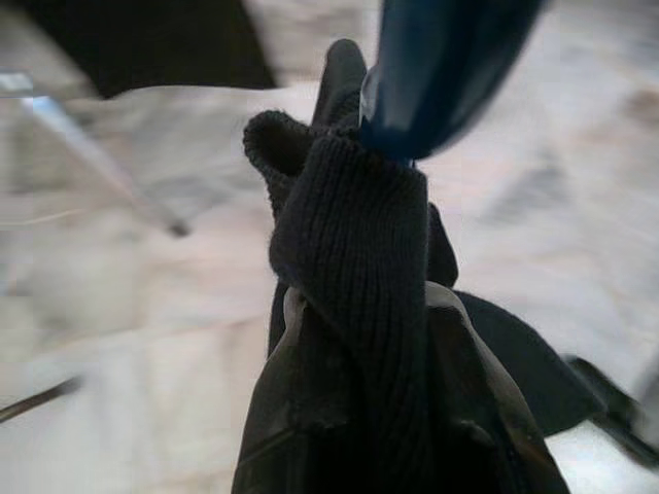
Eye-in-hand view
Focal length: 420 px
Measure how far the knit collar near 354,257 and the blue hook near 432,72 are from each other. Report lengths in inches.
Approximately 1.4 inches.
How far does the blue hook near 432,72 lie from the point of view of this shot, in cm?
Approximately 7.3 centimeters.
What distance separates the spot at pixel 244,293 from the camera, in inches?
Approximately 32.4 inches.
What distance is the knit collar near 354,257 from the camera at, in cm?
Approximately 6.2 centimeters.
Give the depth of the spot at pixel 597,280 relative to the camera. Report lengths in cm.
Approximately 77.0 centimeters.
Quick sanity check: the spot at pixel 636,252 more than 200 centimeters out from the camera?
Nope.
